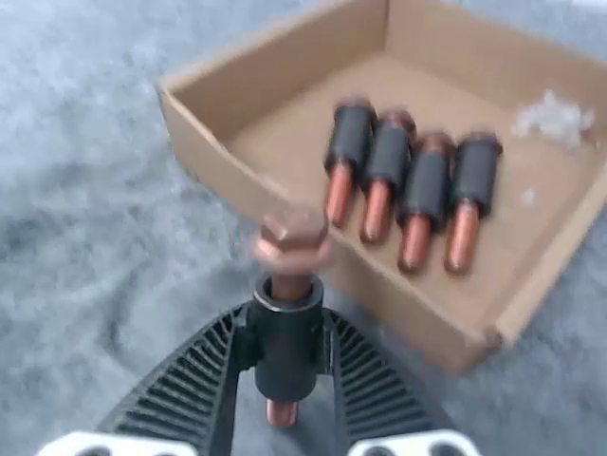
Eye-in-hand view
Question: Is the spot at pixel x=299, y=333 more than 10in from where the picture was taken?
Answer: no

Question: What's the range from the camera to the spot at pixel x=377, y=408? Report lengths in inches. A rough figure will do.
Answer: 3in

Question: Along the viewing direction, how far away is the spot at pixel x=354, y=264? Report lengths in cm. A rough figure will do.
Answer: 14cm

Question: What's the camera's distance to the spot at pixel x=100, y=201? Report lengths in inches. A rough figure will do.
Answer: 7in

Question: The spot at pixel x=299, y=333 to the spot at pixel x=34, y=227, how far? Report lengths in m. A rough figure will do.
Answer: 0.13m

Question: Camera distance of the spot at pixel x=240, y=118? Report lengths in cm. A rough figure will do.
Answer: 21cm

